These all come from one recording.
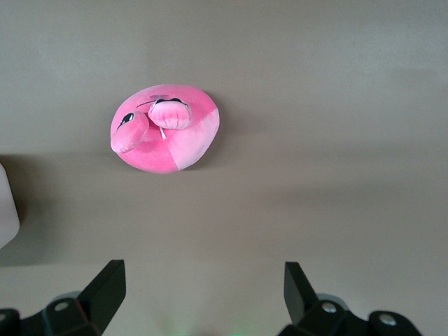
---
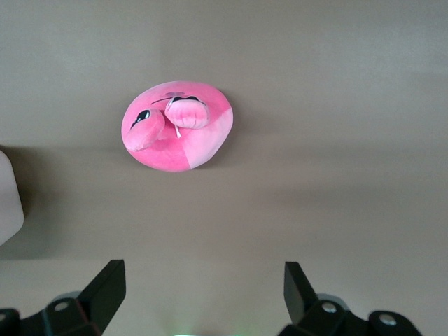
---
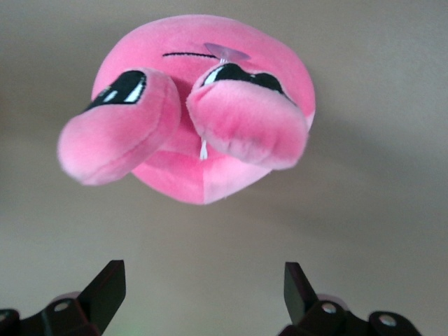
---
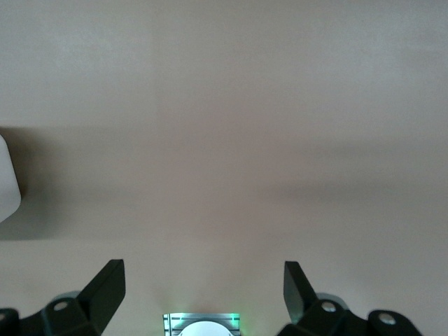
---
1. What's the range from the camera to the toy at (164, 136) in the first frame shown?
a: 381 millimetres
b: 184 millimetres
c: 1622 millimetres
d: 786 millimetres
a
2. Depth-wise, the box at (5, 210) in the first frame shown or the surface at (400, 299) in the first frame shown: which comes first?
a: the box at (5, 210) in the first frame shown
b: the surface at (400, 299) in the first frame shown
a
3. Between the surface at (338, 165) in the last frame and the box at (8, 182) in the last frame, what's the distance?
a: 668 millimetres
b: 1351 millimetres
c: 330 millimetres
a
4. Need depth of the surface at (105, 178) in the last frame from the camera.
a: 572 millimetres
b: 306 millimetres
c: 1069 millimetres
a
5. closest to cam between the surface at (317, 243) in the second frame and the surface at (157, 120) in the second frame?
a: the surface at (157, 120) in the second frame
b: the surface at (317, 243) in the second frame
a
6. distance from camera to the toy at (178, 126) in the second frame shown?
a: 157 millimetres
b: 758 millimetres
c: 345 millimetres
c
